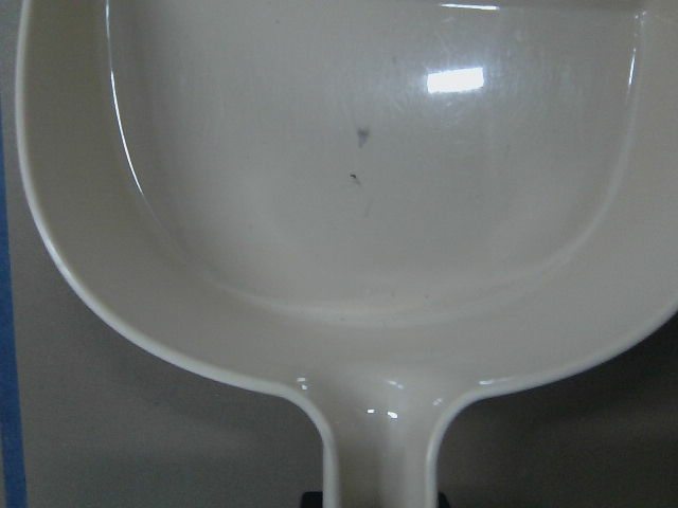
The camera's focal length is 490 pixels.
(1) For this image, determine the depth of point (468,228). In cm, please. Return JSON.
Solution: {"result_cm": 18.4}
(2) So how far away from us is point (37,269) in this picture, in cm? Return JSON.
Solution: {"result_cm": 21.2}
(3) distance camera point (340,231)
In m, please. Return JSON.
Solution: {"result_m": 0.187}
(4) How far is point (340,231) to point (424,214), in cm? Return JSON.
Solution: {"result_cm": 3.2}
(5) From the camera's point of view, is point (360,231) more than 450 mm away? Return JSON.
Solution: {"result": false}
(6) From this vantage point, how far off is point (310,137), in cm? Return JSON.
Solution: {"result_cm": 18.6}
